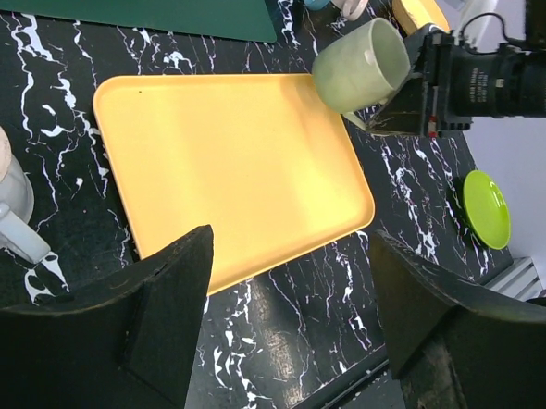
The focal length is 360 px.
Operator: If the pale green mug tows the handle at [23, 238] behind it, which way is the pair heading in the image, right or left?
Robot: right
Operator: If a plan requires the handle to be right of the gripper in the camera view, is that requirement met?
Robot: no
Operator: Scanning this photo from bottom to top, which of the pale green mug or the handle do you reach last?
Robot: the pale green mug
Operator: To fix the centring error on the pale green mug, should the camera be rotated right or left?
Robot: right
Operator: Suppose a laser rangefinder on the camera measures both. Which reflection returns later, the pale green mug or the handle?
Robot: the pale green mug
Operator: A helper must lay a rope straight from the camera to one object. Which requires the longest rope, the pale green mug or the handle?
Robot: the pale green mug
